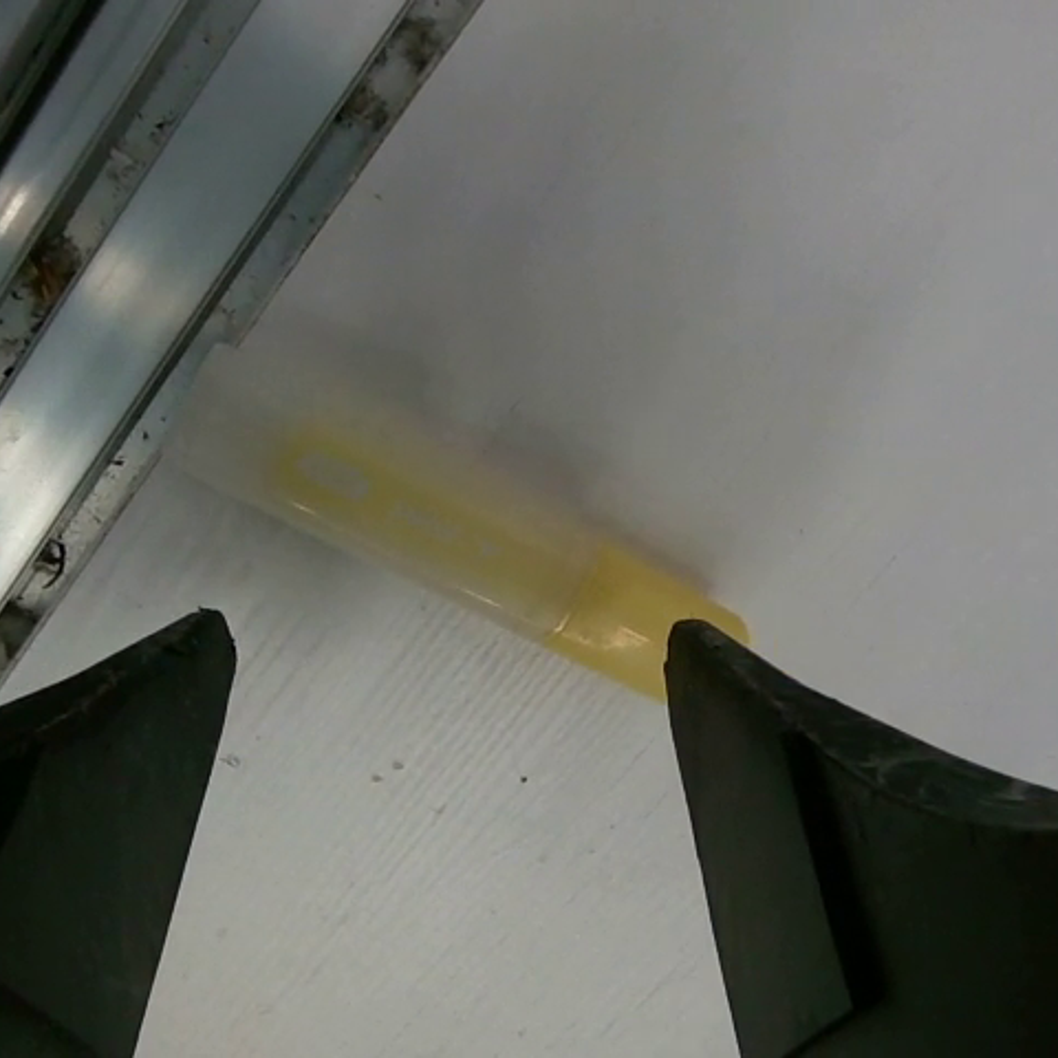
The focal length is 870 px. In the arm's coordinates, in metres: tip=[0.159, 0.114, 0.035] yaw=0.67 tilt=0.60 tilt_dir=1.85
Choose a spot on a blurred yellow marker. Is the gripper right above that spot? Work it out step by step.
Blurred yellow marker: pixel (446, 530)
Spot straight below the gripper: (430, 606)
Error right in the image: about 0.002 m
Error up in the image: about 0.016 m
Image right, in the arm's axes = (cos(yaw), sin(yaw)) = (cos(0.67), sin(0.67)) = (0.784, 0.621)
Image up, in the arm's axes = (-sin(yaw), cos(yaw)) = (-0.621, 0.784)
Move = error right * image right + error up * image up = 0.002 * (0.784, 0.621) + 0.016 * (-0.621, 0.784) = (-0.008, 0.014) m
Target = tip + move = (0.159, 0.114) + (-0.008, 0.014) = (0.151, 0.128) m
Length of the move = sqrt((-0.008)^2 + 0.014^2) = 0.016 m
Lined up (within 0.02 m)? 0.016 < 0.02, so yes
